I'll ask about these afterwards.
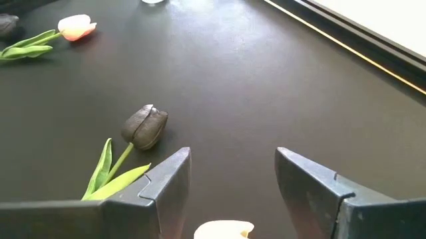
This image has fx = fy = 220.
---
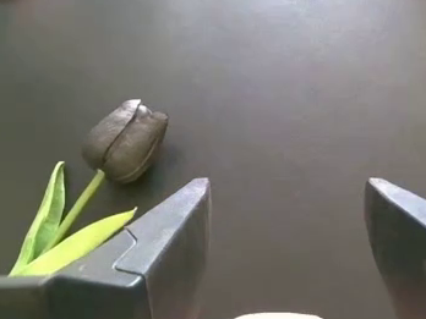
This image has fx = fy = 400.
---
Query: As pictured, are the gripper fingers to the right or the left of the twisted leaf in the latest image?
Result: right
